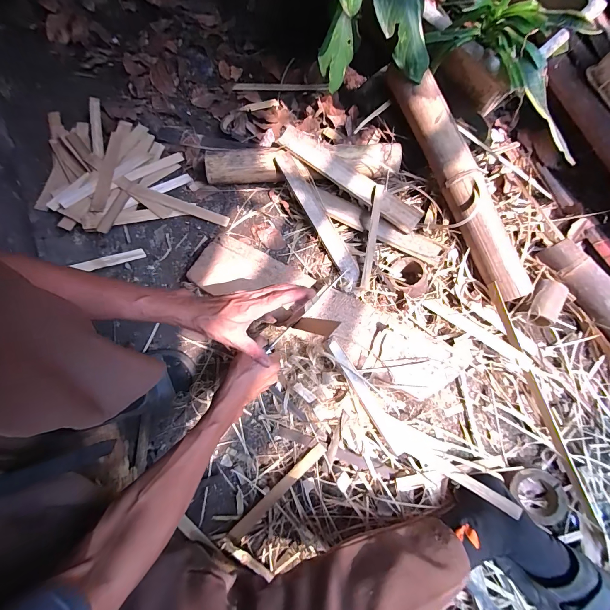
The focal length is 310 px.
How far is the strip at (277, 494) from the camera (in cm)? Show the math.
Opposite edges: (324, 446), (231, 540)
True size ≈ 23.9 cm
Size in the image = √((324 − 231)² + (540 − 446)²) = 132 px
Distance = focal length × true size ÷ size in the image = 310 × 23.9 ÷ 132 = 56.1 cm
